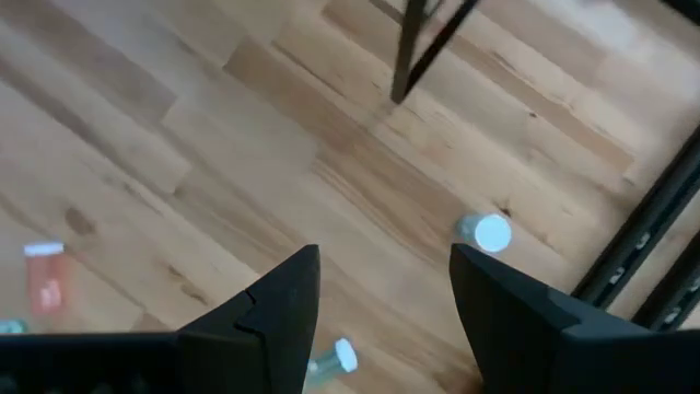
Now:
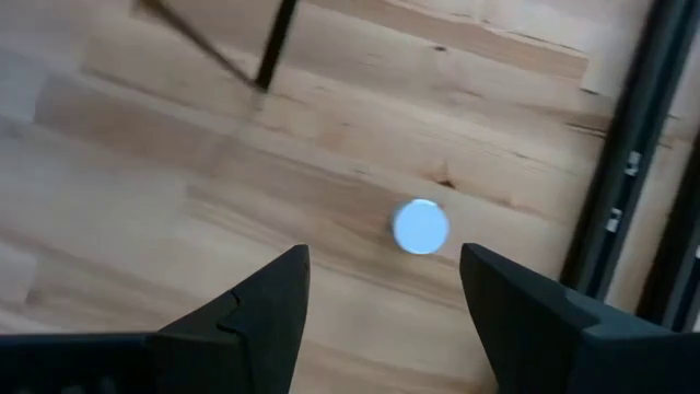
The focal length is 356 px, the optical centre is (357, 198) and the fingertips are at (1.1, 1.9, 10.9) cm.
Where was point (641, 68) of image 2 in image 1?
[668, 179]
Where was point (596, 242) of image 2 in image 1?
[600, 286]
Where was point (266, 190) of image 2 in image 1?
[375, 173]
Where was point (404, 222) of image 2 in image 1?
[484, 227]
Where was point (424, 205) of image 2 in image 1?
[500, 219]
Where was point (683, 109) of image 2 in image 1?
[690, 216]
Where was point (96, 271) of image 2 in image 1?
[231, 190]
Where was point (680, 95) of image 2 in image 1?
[692, 206]
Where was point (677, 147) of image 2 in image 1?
[677, 240]
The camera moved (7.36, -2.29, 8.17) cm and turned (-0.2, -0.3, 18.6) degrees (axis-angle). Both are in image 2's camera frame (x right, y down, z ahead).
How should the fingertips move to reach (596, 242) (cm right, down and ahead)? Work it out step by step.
In image 1: (600, 286)
Lens distortion: small
Without the rotation = (600, 286) rotated by (0.2, 0.3, -18.6) degrees = (618, 202)
Shift in y = 202 - 242 = -40 px
Pixels from centre = 202 - 198 = 4 px
Depth = (focal length * move down - pixels from centre * move ahead) / shift = (356 * (-2.29) - 4 * 8.17) / (-40) = (-815.24 - 32.68) / (-40) = -847.92 / (-40) = 21.2 cm
Right of the camera ~ 14.4 cm
Down from the camera ~ 2.6 cm
From the fingertips = (right, down, depth) - fingertips = (14.4, 2.6, 21.2) - (1.1, 1.9, 10.9) = (13.3, 0.7, 10.3) cm
Between the fingers? no
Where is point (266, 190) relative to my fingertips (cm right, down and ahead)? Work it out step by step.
In image 1: (375, 173)
Lens distortion: small
Without the rotation = (375, 173) rotated by (0.2, 0.3, -18.6) degrees = (368, 167)
Shift in x = 368 - 266 = 102 px
Pixels from centre = 368 - 357 = 11 px
Depth = (focal length * move right - pixels from centre * move ahead) / shift = (356 * 7.36 - 11 * 8.17) / 102 = (2620.16 - 89.87) / 102 = 2530.29 / 102 = 24.8 cm
Right of the camera = (x - centre x) * depth / focal length = (266 - 357) * 24.8 / 356 = -6.3 cm
Down from the camera = (y - centre y) * depth / focal length = (190 - 198) * 24.8 / 356 = -0.6 cm
From the fingertips = (right, down, depth) - fingertips = (-6.3, -0.6, 24.8) - (1.1, 1.9, 10.9) = (-7.4, -2.5, 13.9) cm
Between the fingers? no
